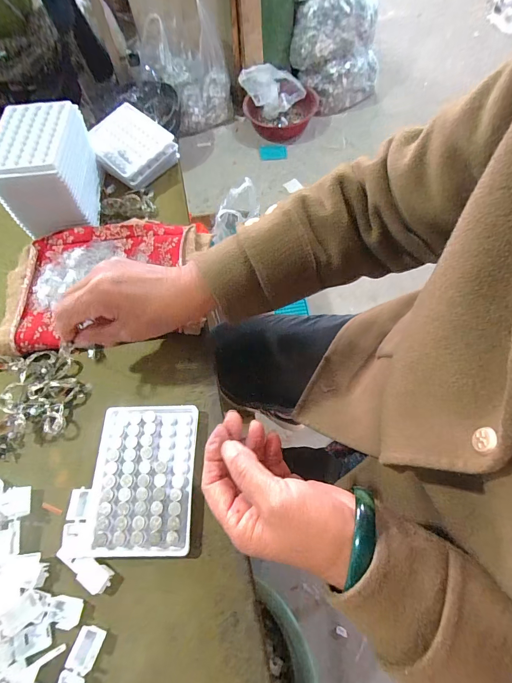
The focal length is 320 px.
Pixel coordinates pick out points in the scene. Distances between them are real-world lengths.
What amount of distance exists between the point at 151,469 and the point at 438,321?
0.273 metres

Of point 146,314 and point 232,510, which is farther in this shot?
point 146,314

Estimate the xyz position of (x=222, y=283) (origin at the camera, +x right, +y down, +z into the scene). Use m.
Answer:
(-0.030, -0.052, 0.287)

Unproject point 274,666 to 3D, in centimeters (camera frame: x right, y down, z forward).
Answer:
(3.9, 69.4, 68.6)

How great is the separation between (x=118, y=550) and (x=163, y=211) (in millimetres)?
410

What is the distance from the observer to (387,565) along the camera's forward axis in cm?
18.7

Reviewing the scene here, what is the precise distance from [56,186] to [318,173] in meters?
1.454

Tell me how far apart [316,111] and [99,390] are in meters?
1.778

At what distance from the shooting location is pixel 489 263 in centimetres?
17.5

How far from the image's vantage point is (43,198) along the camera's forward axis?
1.285ft

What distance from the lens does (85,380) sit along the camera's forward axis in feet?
1.173

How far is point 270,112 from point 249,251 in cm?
160.6

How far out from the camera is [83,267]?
39.6cm

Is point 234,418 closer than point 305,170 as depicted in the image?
Yes

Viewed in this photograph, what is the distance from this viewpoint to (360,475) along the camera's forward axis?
0.370 m

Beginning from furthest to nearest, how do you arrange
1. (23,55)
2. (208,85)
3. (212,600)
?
(208,85) → (23,55) → (212,600)

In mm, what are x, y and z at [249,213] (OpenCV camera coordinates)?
(-19, -371, 934)

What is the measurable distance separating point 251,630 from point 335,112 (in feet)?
6.520

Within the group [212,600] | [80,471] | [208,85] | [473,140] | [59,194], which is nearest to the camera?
[473,140]

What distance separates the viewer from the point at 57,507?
304mm

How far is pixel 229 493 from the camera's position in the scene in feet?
0.771

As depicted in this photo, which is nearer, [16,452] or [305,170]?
[16,452]

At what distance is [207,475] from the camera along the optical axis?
0.241 meters
